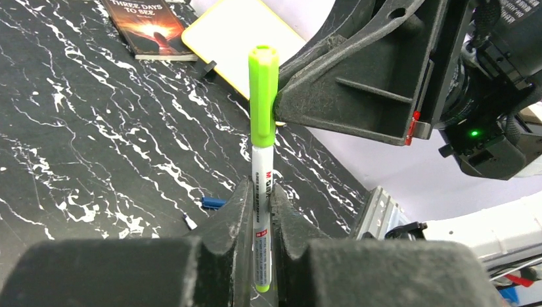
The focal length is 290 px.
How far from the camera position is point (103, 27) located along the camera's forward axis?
20.87 inches

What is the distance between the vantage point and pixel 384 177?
0.74 meters

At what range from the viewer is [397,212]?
0.75 m

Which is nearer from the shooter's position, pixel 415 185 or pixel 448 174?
pixel 448 174

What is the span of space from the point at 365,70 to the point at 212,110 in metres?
0.46

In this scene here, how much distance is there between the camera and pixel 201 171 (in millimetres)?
464

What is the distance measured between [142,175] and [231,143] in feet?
0.61

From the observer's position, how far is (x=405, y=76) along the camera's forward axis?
0.15m

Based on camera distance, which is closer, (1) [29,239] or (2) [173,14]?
(1) [29,239]

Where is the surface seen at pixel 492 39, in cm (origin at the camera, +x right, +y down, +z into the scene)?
(15.0, -7.7, 19.3)

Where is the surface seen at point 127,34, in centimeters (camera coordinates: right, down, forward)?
(-27.9, -23.2, 54.5)

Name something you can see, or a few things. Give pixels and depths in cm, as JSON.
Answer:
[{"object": "green cap", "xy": [263, 94], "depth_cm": 11.4}, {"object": "green-ended pen", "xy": [263, 206], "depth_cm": 13.7}]

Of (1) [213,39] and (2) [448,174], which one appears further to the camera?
(2) [448,174]

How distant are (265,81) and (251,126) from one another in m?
0.02

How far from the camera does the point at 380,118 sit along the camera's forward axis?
0.518 feet

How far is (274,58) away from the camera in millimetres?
109

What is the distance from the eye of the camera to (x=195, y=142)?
0.49m

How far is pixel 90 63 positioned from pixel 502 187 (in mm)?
854
